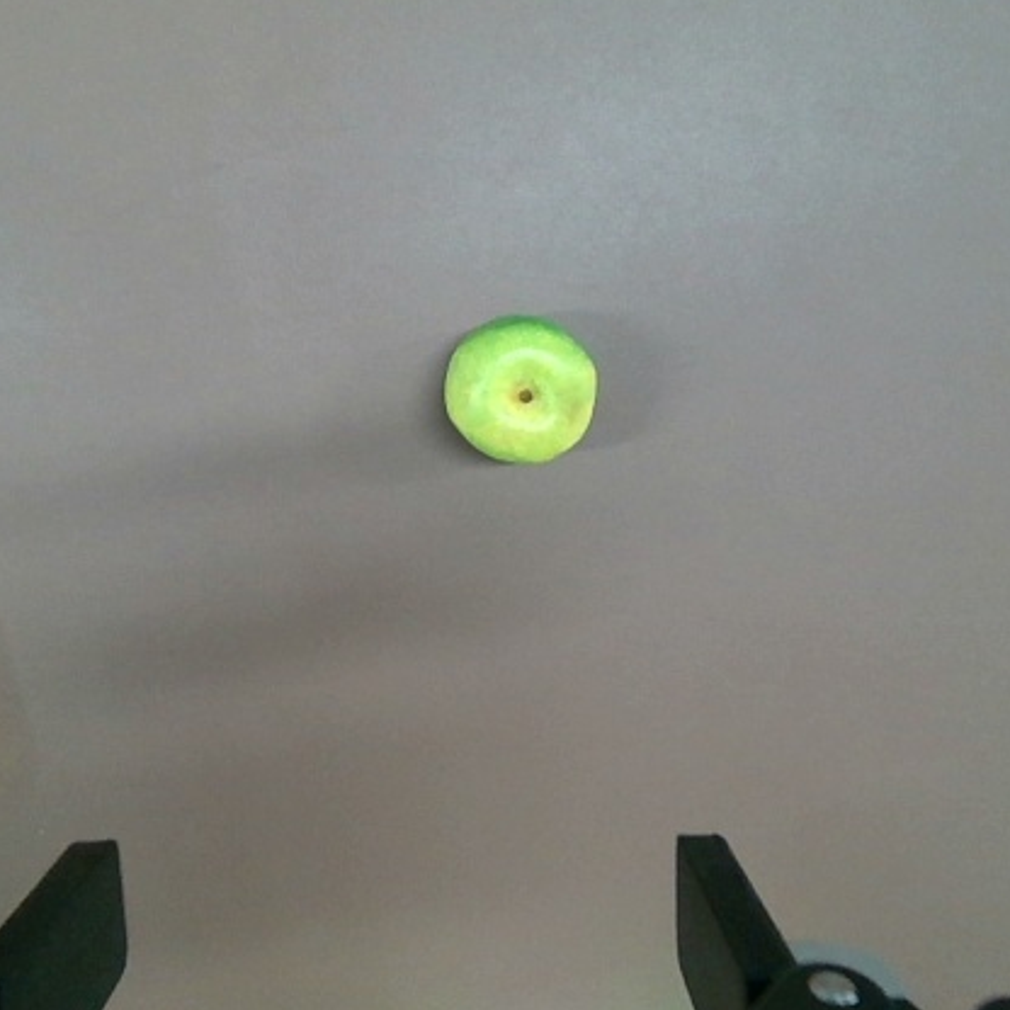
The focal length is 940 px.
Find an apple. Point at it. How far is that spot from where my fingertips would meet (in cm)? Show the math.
Where the fingertips would meet: pixel (400, 855), depth ~ 16.4 cm
Apple: pixel (518, 375), depth ~ 48.9 cm
Forward = object depth - fingertip depth = 48.9 - 16.4 = 32.5 cm
Right of the fingertips ~ 4.0 cm
Down from the fingertips ~ -13.2 cm
Straight-line distance = sqrt(forward**2 + right**2 + down**2) = sqrt(32.5**2 + 4.0**2 + (-13.2)**2) = 35.3 cm
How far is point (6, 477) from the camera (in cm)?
57.0
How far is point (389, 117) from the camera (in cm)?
51.5
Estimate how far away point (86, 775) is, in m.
0.619
